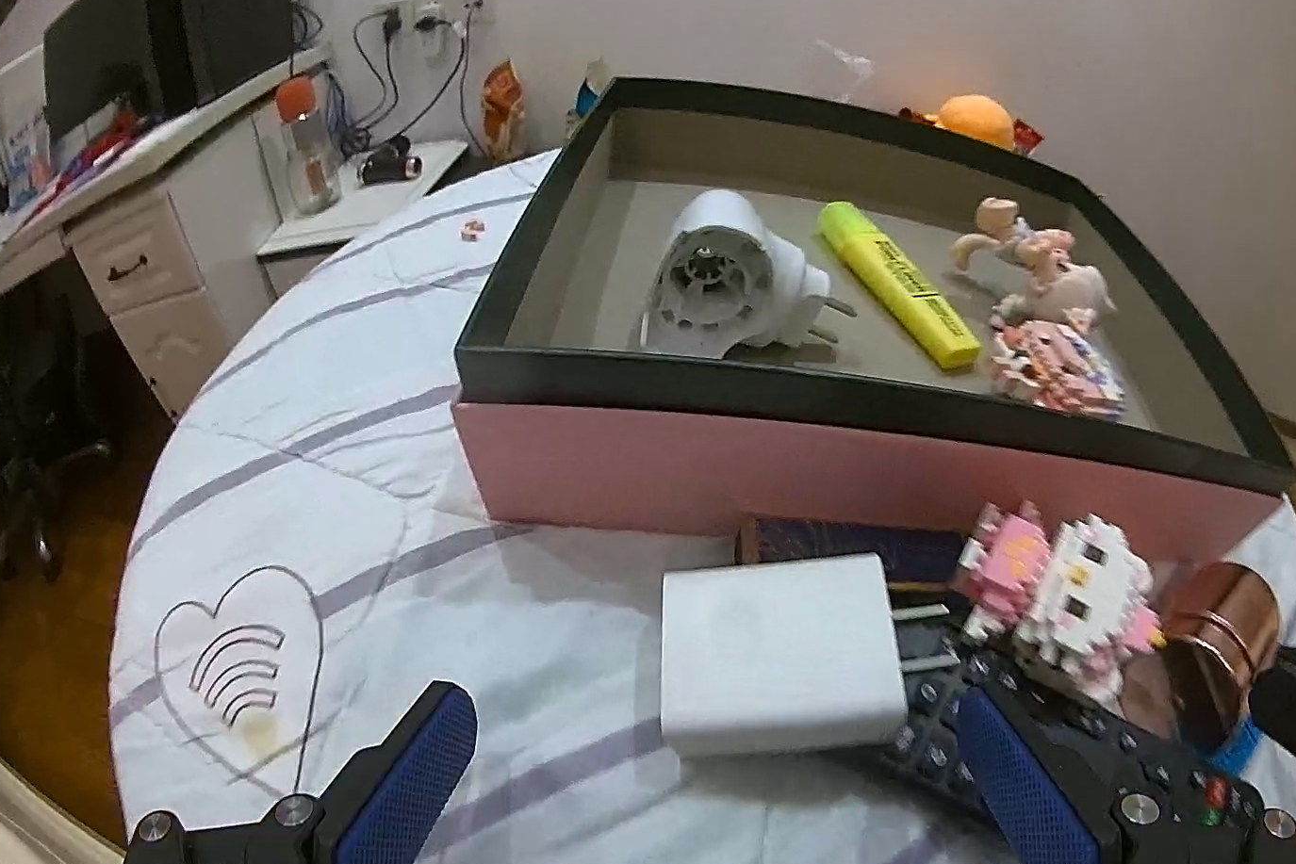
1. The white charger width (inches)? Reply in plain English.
For the white charger, the width is 1.9 inches.
